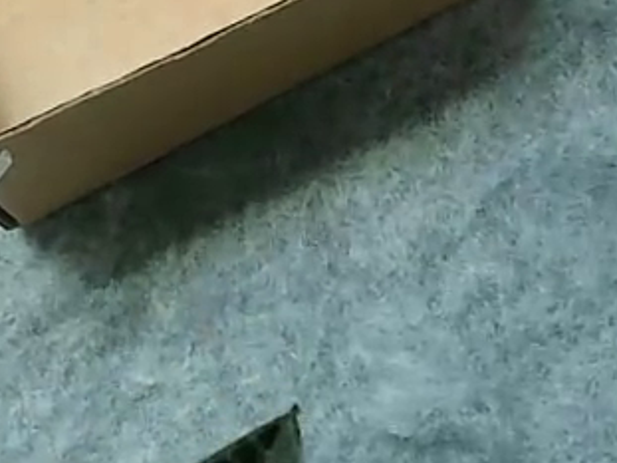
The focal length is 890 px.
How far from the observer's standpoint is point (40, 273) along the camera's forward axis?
219 millimetres

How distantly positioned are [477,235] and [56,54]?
11.8 centimetres

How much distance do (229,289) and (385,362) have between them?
0.041 m

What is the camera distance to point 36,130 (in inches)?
7.50

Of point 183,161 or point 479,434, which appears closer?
point 479,434

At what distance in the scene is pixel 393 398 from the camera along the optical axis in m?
0.198

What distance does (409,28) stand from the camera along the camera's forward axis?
0.748ft

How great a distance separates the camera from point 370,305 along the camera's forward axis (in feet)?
0.676

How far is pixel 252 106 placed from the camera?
225 mm

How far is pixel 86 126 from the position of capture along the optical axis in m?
0.197

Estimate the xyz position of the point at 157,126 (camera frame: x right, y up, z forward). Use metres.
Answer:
(-0.035, 0.024, 0.211)

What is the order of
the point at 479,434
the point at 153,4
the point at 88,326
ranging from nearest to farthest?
the point at 479,434 < the point at 88,326 < the point at 153,4

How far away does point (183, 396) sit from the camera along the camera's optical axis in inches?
8.06

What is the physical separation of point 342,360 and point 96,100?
7.8 cm

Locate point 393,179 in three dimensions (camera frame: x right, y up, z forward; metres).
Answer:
(0.020, 0.012, 0.216)

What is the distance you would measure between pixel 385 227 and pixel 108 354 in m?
0.072

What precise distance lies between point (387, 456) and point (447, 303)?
3.8cm

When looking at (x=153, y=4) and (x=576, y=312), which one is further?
(x=153, y=4)

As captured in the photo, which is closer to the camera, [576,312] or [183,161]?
[576,312]

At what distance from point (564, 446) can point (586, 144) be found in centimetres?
7.1

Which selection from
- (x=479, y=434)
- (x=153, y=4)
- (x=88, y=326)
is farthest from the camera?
(x=153, y=4)

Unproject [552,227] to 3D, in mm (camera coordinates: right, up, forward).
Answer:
(57, 1, 207)

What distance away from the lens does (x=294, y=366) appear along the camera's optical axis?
204 mm
